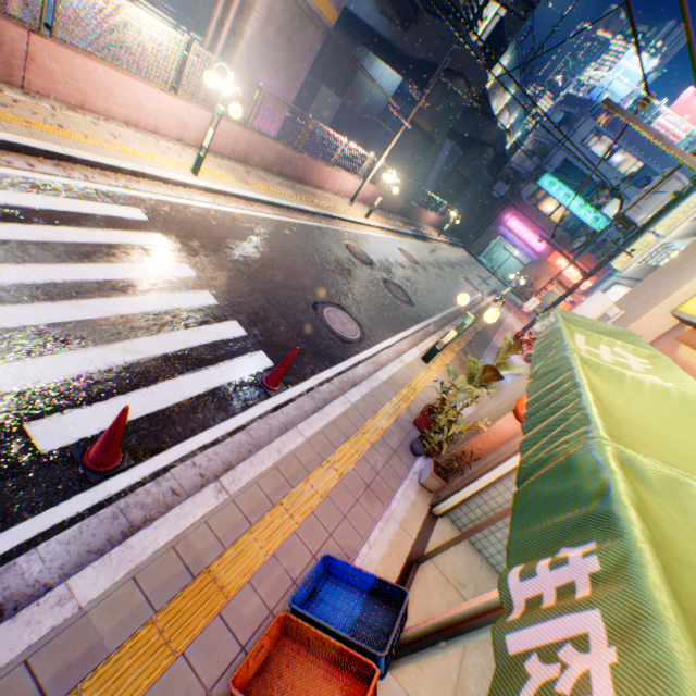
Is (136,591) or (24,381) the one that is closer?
(136,591)

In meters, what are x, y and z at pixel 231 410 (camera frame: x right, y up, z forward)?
(-1.56, -0.84, 4.66)

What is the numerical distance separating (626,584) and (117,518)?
3.72 metres

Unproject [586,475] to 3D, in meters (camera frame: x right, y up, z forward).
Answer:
(0.68, -0.36, 0.99)

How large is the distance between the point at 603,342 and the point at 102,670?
15.0 feet

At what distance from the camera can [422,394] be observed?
7824 mm

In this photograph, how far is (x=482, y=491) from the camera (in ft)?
16.1

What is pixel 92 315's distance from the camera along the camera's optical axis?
173 inches

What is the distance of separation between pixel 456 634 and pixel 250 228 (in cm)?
882

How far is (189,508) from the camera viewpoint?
10.9 ft

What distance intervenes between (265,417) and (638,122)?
6.35m

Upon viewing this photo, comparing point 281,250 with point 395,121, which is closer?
point 281,250

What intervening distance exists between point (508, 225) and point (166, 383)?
39.1m

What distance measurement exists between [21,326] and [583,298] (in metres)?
24.8

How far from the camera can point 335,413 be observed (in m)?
5.55

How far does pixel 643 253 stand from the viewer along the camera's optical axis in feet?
71.4

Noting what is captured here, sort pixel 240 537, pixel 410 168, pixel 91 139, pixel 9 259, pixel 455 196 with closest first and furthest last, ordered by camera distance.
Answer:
pixel 240 537 → pixel 9 259 → pixel 91 139 → pixel 410 168 → pixel 455 196

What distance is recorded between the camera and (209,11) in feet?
70.8

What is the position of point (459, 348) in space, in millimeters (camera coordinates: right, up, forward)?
(3749, -18, 11703)

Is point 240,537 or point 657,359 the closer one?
point 657,359

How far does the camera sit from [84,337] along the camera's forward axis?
412cm

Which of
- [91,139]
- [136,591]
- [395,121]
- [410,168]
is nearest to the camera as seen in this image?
[136,591]

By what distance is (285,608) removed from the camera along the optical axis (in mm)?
3219
